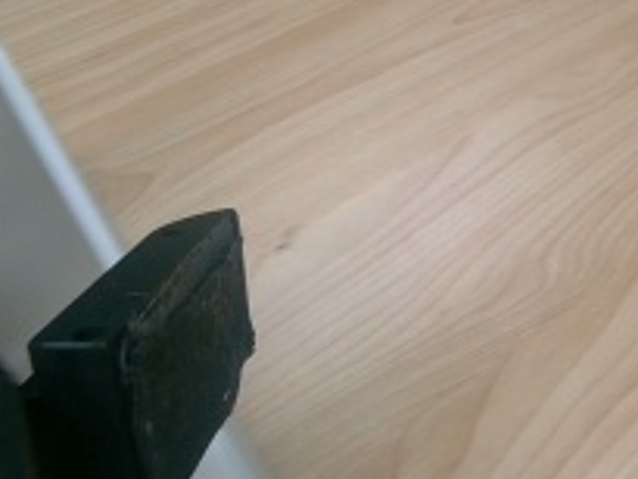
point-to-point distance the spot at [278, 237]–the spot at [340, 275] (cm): 3
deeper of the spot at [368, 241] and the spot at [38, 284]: spot at [368, 241]
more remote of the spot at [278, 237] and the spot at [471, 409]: spot at [278, 237]
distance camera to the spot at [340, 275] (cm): 29
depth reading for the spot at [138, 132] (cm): 33
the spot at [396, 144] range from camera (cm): 32
